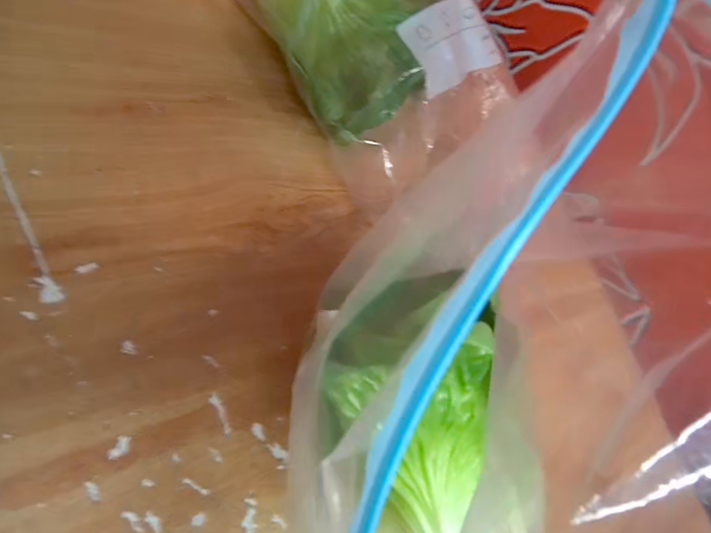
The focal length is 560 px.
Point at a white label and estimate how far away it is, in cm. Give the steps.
Position in the image: (446, 35)
Edges: (430, 6), (464, 75)
Apparent span = sqrt((464 - 430)^2 + (75 - 6)^2) = 77 px
Physical span: about 5.1 cm
Distance = focal length * physical span / apparent span = 560 * 5.1 / 77 = 37.1 cm
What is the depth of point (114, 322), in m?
0.278
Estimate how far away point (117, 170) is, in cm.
31.0
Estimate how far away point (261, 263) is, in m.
0.347
